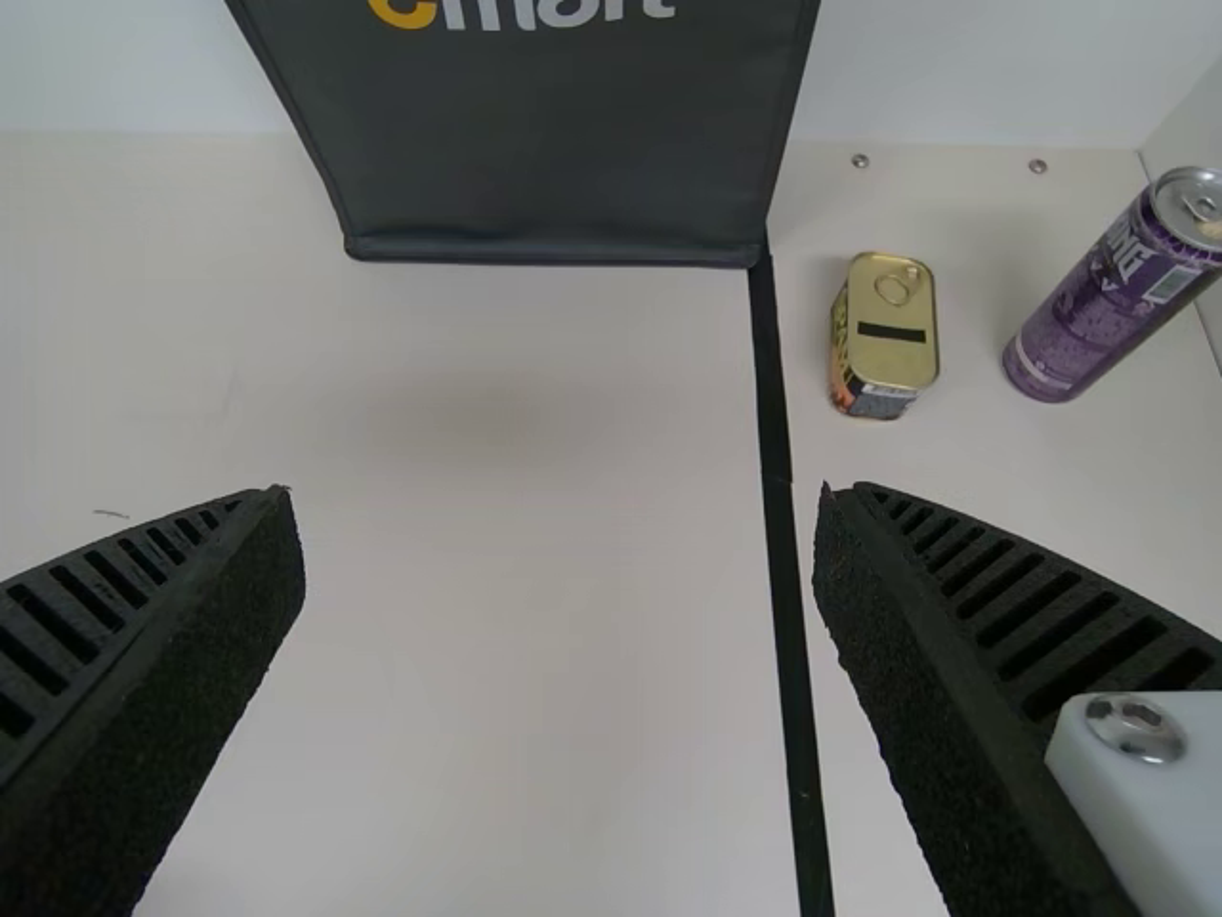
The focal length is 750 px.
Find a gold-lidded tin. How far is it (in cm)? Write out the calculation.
Position in the image: (884, 314)
Opposite edges: (884, 255), (884, 419)
Apparent size = 419 - 255 = 164 px
True size ≈ 10.7 cm
Depth = focal length · true size / apparent size = 750 · 10.7 / 164 = 48.9 cm
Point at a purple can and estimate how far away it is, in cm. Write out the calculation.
Position in the image: (1156, 258)
Opposite edges: (1088, 250), (1161, 323)
Apparent size = √((1161 - 1088)² + (323 - 250)²) = 103 px
True size ≈ 5.5 cm
Depth = focal length · true size / apparent size = 750 · 5.5 / 103 = 40.0 cm
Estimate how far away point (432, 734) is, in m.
0.404
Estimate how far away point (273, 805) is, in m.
0.389
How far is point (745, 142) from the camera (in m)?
0.445
